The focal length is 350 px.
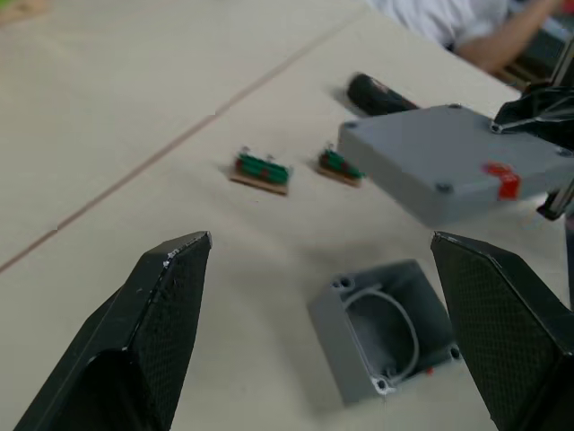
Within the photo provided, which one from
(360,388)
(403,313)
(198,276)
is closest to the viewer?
(198,276)

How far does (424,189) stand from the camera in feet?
0.443

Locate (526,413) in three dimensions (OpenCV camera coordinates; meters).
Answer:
(0.043, 0.036, 0.062)

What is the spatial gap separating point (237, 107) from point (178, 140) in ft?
0.259

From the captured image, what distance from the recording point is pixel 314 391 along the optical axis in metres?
0.215

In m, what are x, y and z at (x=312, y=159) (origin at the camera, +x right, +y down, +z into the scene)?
(0.024, -0.052, 0.340)

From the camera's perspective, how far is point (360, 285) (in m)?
0.243

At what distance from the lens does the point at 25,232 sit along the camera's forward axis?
0.730 feet

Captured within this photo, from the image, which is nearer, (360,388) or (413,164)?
(413,164)

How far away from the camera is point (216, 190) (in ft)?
0.935

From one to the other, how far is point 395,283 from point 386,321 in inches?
1.06

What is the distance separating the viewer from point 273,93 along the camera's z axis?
0.390m

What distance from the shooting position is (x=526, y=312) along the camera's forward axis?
0.206 feet

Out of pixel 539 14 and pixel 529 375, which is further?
pixel 539 14

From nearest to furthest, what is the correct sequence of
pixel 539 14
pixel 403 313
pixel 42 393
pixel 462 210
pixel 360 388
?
pixel 42 393, pixel 462 210, pixel 360 388, pixel 403 313, pixel 539 14

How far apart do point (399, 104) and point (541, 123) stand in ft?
0.727

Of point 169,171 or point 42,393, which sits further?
point 169,171

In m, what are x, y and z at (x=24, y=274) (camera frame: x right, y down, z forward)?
(-0.156, 0.036, 0.207)

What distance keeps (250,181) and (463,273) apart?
228mm

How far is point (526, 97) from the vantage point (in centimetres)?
18.5

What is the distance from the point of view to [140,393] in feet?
0.197

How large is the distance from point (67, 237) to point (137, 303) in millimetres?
202

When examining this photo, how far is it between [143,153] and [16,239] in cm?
10.9
